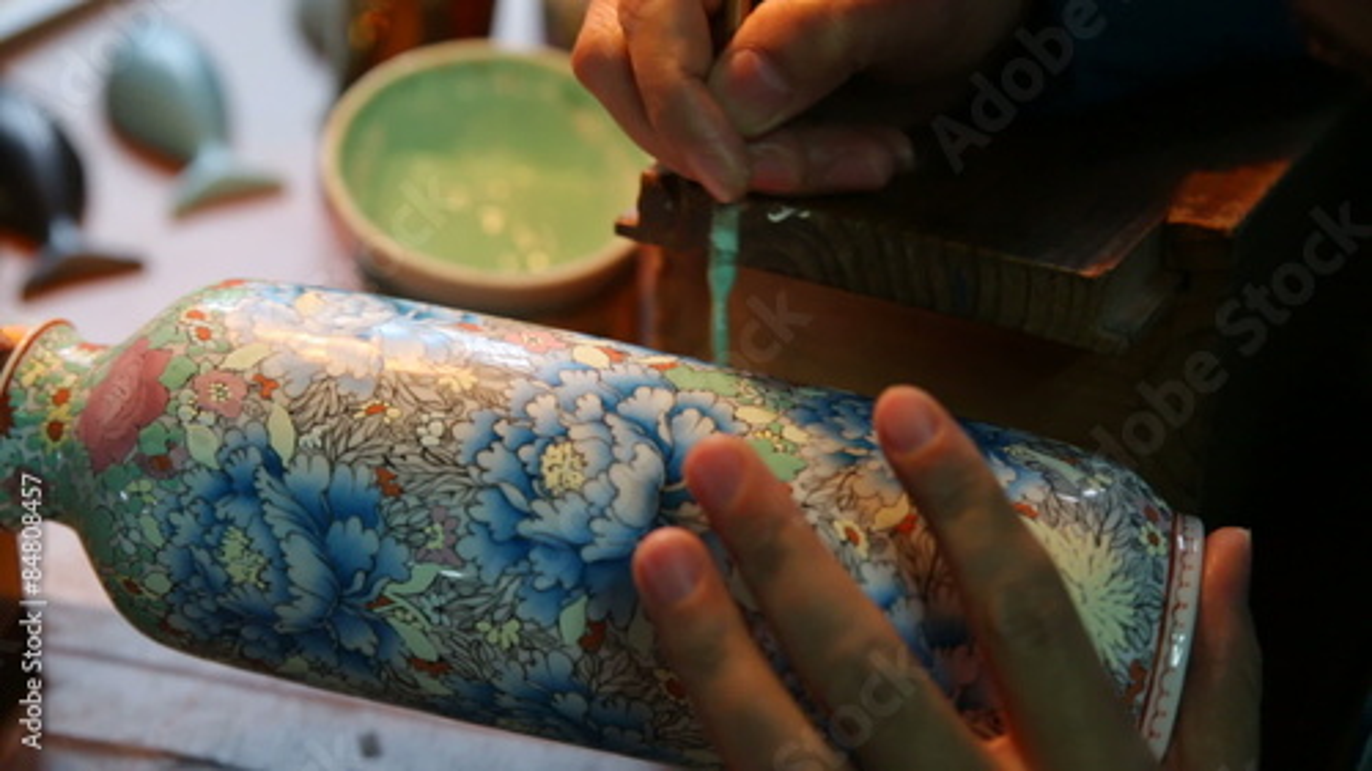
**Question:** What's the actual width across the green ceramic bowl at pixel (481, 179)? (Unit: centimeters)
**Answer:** 10.5 centimeters.

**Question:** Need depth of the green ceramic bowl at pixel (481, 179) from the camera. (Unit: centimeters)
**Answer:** 79.3 centimeters.

